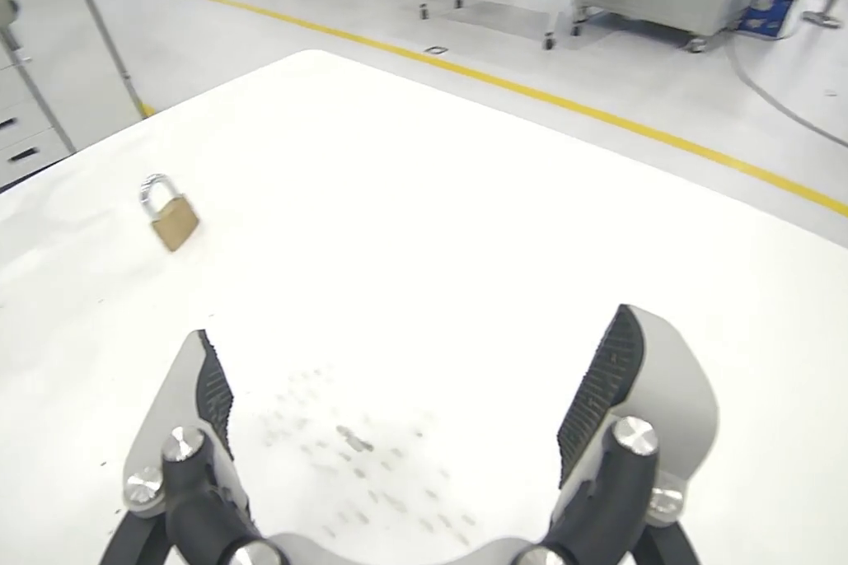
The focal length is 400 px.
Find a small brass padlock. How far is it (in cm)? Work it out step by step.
Pixel: (176, 220)
Opposite edges: (151, 220), (185, 198)
Size in the image = √((185 - 151)² + (220 - 198)²) = 40 px
Actual size ≈ 3.6 cm
Distance from the camera = focal length × actual size / size in the image = 400 × 3.6 / 40 = 36.0 cm
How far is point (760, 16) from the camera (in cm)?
235.8
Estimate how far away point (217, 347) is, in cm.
29.2
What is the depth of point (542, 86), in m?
2.072
